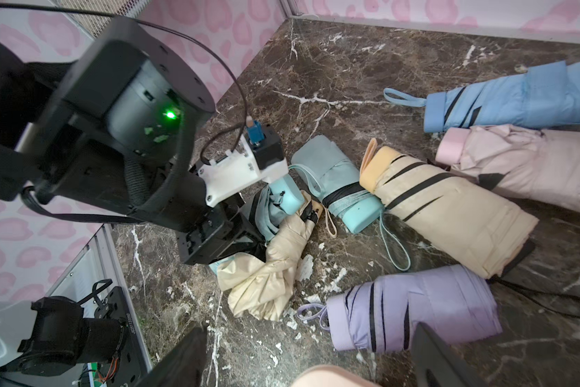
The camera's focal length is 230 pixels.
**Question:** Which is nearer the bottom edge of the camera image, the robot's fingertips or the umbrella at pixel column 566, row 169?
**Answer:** the robot's fingertips

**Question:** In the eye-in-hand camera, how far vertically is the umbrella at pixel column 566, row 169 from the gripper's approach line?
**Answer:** up: 2.4 cm

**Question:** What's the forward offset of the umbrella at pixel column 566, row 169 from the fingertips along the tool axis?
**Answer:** 14.3 cm

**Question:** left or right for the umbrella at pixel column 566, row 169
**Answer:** right

